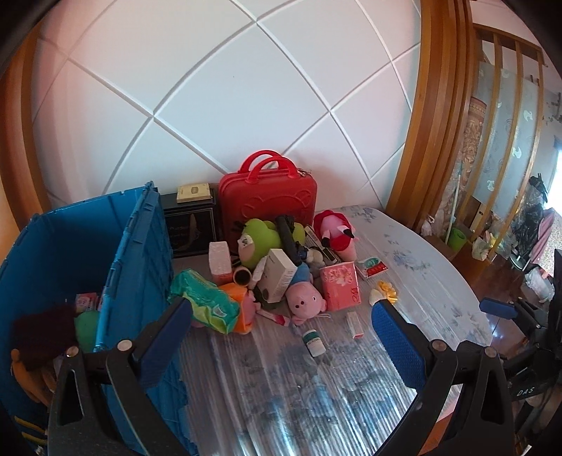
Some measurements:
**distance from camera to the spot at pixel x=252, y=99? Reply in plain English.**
I'd estimate 565 millimeters.

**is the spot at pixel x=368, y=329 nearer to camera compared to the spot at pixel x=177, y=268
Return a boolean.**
True

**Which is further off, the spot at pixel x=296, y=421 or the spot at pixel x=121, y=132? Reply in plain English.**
The spot at pixel x=121, y=132 is deeper.

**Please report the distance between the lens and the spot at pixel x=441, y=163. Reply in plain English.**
Around 883 millimeters.

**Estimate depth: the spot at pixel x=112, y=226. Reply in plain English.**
Roughly 408 millimeters from the viewpoint.

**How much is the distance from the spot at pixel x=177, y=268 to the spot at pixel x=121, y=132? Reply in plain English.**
Around 460 millimeters.

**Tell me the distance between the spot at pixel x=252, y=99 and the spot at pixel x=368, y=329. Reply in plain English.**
Approximately 744 millimeters.

